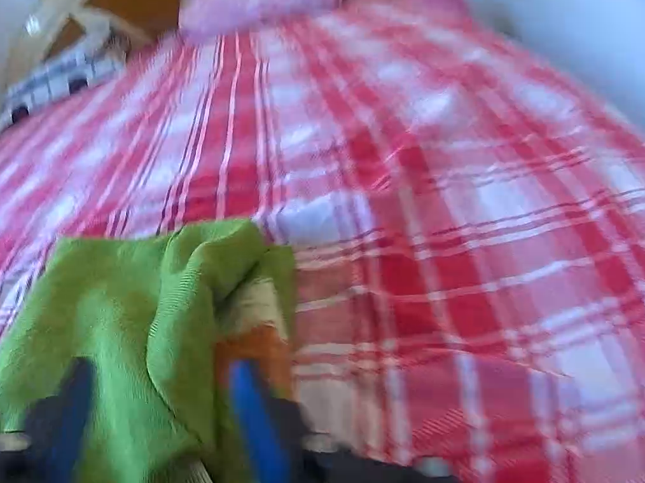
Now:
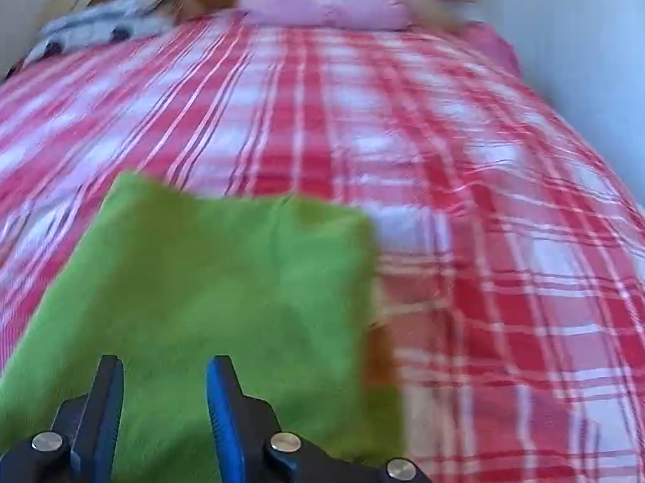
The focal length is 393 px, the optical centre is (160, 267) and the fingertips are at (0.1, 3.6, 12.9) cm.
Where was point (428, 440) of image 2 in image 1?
[353, 434]
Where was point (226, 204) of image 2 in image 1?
[142, 247]
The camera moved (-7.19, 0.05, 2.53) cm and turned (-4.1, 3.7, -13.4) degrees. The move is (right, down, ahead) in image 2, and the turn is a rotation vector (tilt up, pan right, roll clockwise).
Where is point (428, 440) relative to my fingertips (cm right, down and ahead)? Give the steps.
Match in image 1: (353, 434)
Lens distortion: too large to triangulate
Depth by eye ≈ 14.7 cm
Right of the camera ≈ 13.3 cm
Down from the camera ≈ 8.6 cm
Offset = (right, down, depth) - fingertips = (13.3, 8.6, 14.7) - (0.1, 3.6, 12.9) = (13.2, 5.0, 1.8) cm
Between the fingers? no
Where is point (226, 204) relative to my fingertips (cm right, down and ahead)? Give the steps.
Match in image 1: (142, 247)
Lens distortion: small
With the camera's turn undone = (142, 247) rotated by (4.1, -3.7, 13.4) degrees = (125, 212)
Shift in x = 125 - 226 = -101 px
Pixels from centre = 125 - 160 = -35 px
Depth = (focal length * move right - pixels from centre * move ahead) / shift = (393 * (-7.19) - (-35) * 2.53) / (-101) = (-2825.67 - (-88.55)) / (-101) = -2737.12 / (-101) = 27.1 cm
Right of the camera = (x - centre x) * depth / focal length = (226 - 160) * 27.1 / 393 = 4.6 cm
Down from the camera = (y - centre y) * depth / focal length = (204 - 267) * 27.1 / 393 = -4.3 cm
Offset = (right, down, depth) - fingertips = (4.6, -4.3, 27.1) - (0.1, 3.6, 12.9) = (4.5, -7.9, 14.2) cm
Between the fingers? no
